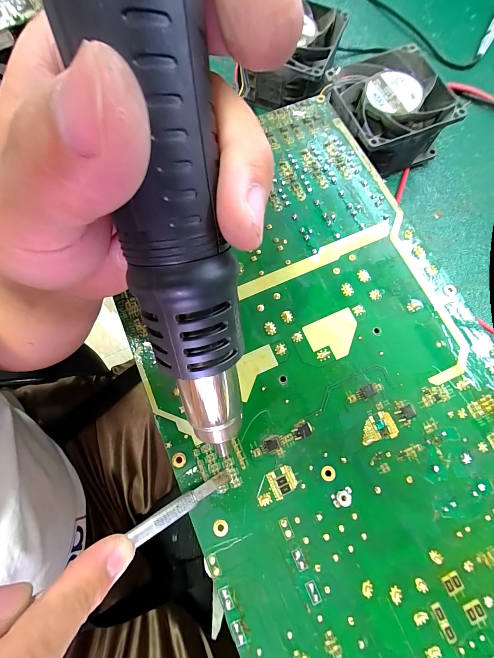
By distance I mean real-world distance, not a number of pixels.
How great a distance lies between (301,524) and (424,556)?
0.206 ft

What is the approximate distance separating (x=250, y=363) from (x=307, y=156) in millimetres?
154

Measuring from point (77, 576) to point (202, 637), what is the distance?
43.0cm

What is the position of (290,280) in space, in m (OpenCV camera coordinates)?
(0.028, -0.030, 0.172)

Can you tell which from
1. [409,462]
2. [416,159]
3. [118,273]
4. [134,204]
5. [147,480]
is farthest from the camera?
[147,480]

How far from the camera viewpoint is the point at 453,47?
0.910 feet

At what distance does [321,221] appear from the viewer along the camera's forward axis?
18.1 cm

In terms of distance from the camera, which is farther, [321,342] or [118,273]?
[321,342]

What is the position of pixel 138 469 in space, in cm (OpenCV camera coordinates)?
(-14.6, 19.0, 36.9)

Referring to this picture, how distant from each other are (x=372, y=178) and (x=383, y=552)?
225 millimetres

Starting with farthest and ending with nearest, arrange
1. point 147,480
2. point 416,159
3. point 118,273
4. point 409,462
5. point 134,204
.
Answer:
point 147,480 → point 416,159 → point 409,462 → point 118,273 → point 134,204

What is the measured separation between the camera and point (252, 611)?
133 millimetres

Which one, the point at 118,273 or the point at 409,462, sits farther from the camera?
the point at 409,462

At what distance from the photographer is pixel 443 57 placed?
0.900 feet

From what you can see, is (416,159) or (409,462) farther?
(416,159)

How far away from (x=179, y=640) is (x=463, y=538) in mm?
408

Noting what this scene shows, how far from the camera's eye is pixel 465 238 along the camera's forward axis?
0.732ft

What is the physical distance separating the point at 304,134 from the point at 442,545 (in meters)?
0.267

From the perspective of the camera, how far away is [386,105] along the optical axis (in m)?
0.204

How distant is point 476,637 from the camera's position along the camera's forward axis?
13.0cm

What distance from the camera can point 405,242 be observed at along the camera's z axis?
179 mm

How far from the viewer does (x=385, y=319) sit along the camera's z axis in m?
0.166

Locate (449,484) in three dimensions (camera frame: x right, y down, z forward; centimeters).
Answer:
(10.7, 8.2, 14.5)
